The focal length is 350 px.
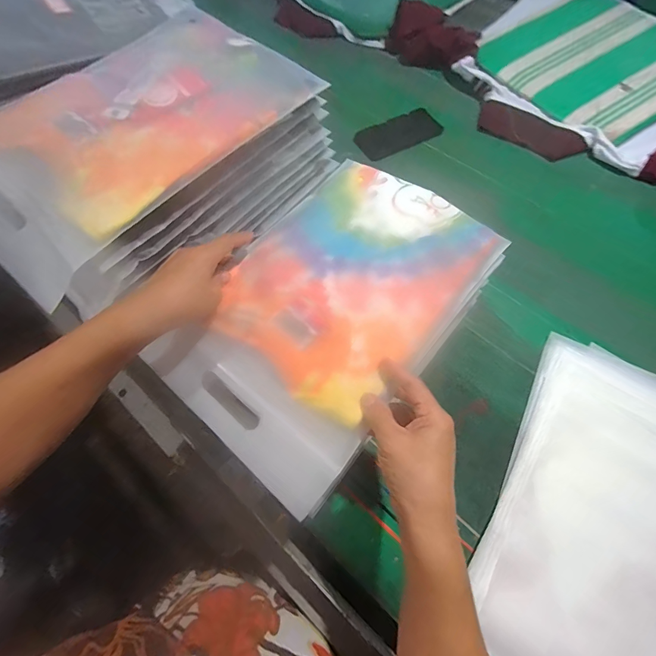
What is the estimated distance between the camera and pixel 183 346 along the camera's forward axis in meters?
0.369

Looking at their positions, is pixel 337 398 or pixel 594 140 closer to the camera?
pixel 337 398

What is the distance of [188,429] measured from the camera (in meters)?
0.445

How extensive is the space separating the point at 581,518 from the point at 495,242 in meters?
0.328

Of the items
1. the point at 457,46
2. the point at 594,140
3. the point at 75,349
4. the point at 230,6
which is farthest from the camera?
the point at 230,6

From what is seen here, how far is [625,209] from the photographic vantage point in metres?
0.642

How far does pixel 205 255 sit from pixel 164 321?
0.075m

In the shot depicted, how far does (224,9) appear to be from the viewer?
3.089 feet

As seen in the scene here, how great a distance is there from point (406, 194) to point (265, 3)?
91.3 centimetres

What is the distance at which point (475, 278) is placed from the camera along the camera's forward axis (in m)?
0.395

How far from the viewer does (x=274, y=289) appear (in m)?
0.378

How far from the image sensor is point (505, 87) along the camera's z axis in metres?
0.713

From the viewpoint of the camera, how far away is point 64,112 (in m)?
0.343

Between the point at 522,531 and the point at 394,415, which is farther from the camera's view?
the point at 522,531

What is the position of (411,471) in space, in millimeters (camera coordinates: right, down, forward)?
(65, 112, 274)

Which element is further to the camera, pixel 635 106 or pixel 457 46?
pixel 457 46

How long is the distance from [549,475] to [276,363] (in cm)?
34.7

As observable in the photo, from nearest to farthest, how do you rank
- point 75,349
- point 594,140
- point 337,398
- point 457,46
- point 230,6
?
1. point 75,349
2. point 337,398
3. point 594,140
4. point 457,46
5. point 230,6

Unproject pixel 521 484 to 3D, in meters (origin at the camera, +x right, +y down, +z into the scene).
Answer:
(0.226, 0.183, 0.411)

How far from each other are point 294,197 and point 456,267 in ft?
0.769

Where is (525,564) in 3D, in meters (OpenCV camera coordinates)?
(0.211, 0.253, 0.377)

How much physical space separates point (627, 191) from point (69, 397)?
2.883ft

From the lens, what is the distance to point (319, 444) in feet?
1.046
